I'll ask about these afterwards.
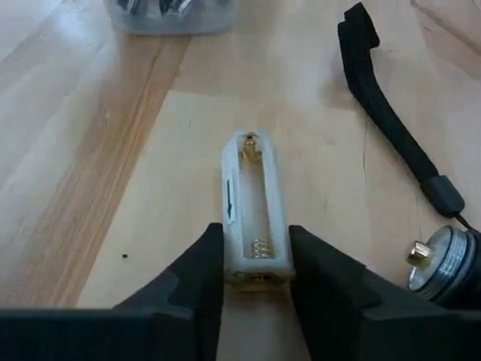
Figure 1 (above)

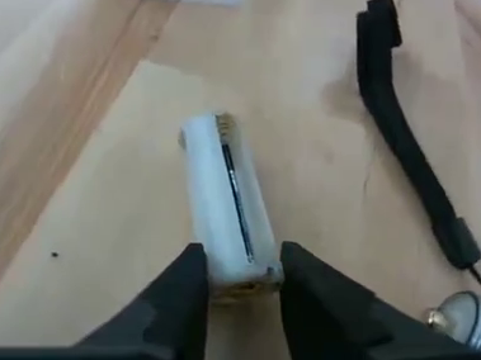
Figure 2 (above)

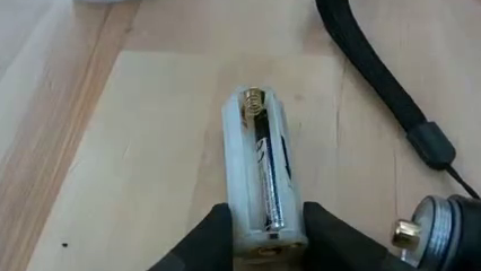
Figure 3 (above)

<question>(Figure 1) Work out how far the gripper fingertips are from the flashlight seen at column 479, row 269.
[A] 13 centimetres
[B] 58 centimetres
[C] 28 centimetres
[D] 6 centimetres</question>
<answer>D</answer>
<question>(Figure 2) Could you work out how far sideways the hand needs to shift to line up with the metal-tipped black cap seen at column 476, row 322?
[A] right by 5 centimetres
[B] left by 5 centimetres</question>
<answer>A</answer>
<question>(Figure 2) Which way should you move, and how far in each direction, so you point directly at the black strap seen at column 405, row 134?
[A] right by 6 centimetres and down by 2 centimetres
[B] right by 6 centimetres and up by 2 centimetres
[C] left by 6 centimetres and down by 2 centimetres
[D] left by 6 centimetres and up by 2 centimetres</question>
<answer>B</answer>
